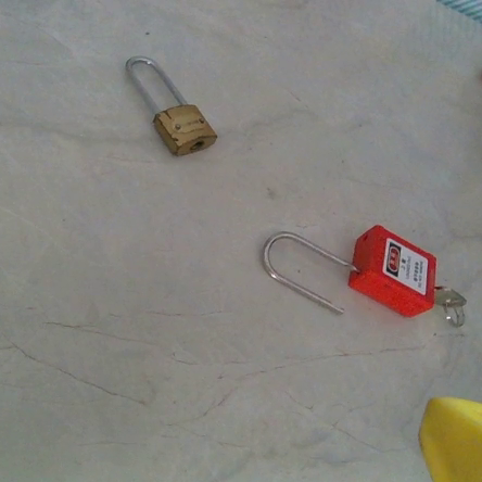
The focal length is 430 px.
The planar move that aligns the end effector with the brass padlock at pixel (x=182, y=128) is 1.1 centimetres to the left and 3.4 centimetres up.
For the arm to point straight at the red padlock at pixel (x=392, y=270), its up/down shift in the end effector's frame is 3.9 centimetres down.
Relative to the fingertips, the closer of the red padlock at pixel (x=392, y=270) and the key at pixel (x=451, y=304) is the red padlock.
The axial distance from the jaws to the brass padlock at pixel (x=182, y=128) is 18.6 centimetres.
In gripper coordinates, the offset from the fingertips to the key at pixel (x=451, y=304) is 15.6 centimetres to the right, 6.9 centimetres down and 16.0 centimetres forward.
